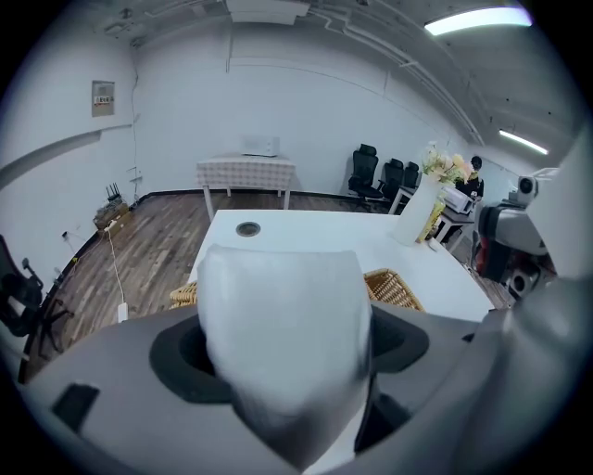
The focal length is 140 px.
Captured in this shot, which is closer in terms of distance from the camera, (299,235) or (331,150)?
(299,235)

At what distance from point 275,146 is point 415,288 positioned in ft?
6.021

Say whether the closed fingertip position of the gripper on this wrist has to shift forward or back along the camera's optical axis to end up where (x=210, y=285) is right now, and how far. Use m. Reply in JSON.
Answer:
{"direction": "back", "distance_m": 0.044}

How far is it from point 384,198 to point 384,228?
2.697 meters

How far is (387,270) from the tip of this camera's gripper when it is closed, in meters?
0.159

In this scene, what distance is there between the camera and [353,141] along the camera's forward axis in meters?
2.100

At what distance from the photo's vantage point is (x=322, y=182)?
2507 millimetres

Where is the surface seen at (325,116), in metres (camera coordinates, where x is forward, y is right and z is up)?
(1.809, 0.478, 1.886)

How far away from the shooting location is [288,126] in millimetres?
1848

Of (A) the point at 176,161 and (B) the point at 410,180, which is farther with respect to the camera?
(B) the point at 410,180

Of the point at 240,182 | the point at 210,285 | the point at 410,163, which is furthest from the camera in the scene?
the point at 410,163

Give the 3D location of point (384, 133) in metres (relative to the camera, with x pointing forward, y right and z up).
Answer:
(2.024, 1.665, 1.913)

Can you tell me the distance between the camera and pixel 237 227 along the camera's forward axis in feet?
1.204

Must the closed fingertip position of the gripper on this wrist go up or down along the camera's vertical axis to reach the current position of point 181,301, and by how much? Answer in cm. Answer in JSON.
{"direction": "down", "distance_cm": 2.9}

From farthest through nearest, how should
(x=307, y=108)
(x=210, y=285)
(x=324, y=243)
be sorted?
(x=307, y=108), (x=324, y=243), (x=210, y=285)

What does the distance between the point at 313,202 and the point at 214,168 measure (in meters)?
1.671

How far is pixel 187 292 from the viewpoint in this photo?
14.1 cm

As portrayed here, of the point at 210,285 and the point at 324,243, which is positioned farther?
the point at 324,243

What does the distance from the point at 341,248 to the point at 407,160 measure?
3.527 metres

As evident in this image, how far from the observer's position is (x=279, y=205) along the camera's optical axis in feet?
6.889

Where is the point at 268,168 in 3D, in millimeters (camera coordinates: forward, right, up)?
(1253, -264, 635)

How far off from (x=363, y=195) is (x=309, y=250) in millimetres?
2156

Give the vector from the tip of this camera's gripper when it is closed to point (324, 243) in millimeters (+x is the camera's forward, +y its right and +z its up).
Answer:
(257, 70, 29)

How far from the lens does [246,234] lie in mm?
355

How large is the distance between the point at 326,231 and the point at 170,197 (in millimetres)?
3033

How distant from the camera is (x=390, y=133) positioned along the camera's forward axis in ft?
6.649

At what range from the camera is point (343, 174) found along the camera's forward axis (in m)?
2.469
